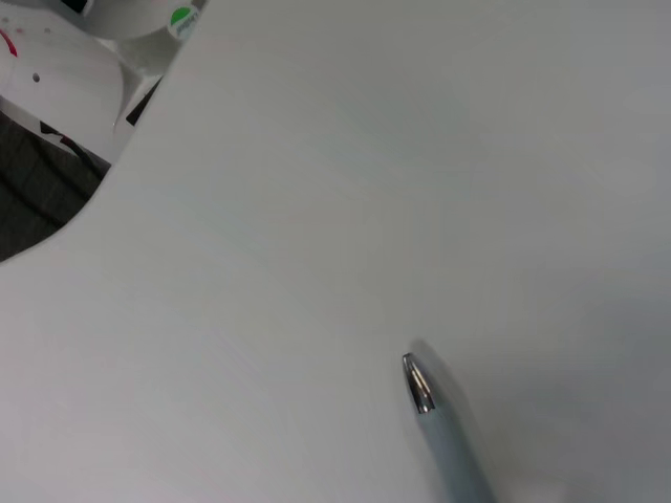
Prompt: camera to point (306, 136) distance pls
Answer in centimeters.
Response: 19.1 cm or so.

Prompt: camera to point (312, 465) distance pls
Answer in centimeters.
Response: 19.1 cm or so.

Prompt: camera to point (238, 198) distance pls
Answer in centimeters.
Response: 19.2 cm or so.

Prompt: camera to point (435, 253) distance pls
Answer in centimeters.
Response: 18.8 cm or so.

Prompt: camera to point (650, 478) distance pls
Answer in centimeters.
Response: 18.4 cm or so.

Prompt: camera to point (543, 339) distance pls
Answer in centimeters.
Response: 18.6 cm or so.

